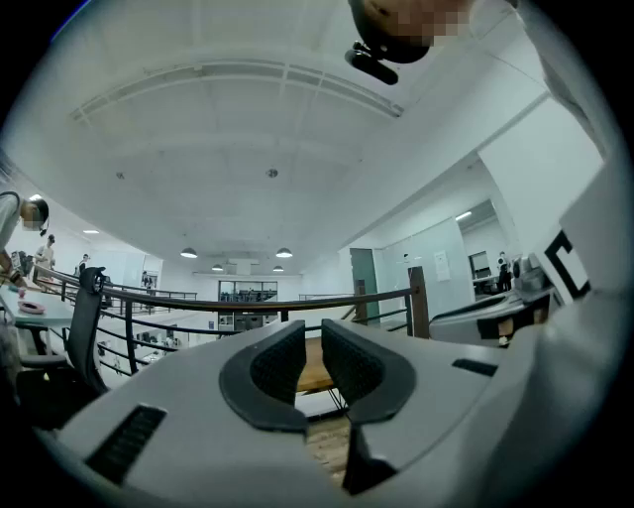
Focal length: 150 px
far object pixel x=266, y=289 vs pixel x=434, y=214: pixel x=266, y=289
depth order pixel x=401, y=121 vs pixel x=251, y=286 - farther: pixel x=251, y=286
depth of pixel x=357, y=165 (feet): 9
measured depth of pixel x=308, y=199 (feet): 12
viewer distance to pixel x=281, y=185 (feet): 11
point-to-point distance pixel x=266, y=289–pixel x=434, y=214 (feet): 23
